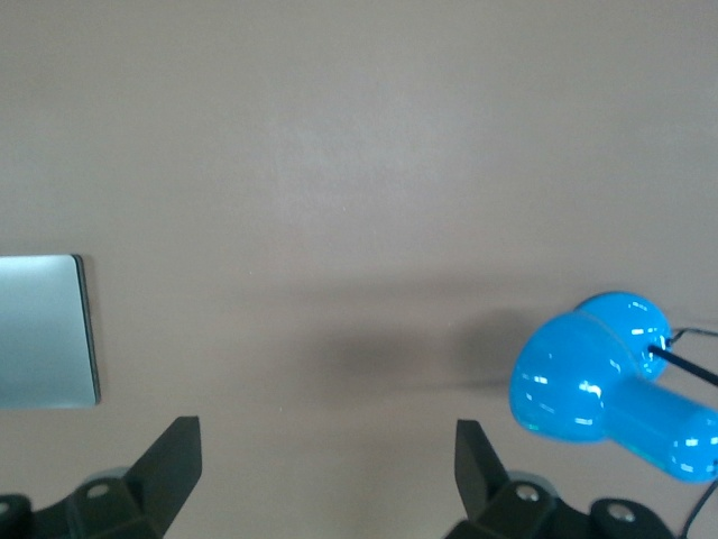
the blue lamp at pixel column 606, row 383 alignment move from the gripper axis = 19.8 centimeters right, 4.4 centimeters down.
